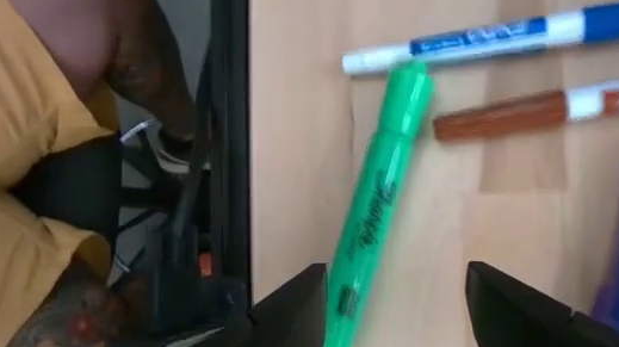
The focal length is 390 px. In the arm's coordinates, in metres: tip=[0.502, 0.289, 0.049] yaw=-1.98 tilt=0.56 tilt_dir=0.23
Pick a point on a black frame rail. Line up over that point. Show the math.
Black frame rail: at (229, 153)
Spot straight below the gripper: (432, 267)
Gap right in the picture ≈ -0.092 m
Gap up in the picture ≈ 0.051 m
Picture right, in the arm's axes = (cos(yaw), sin(yaw)) = (cos(-1.98), sin(-1.98)) = (-0.398, -0.917)
Picture up, in the arm's axes = (-sin(yaw), cos(yaw)) = (0.917, -0.398)
Move = gap right · picture right + gap up · picture up = -0.092 · (-0.398, -0.917) + 0.051 · (0.917, -0.398) = (0.083, 0.064) m
Target = tip + move = (0.502, 0.289) + (0.083, 0.064) = (0.585, 0.353) m
Distance to move = √(0.083² + 0.064²) = 0.105 m
Lined up before moving (within 0.02 m)? 0.105 ≥ 0.02, so no
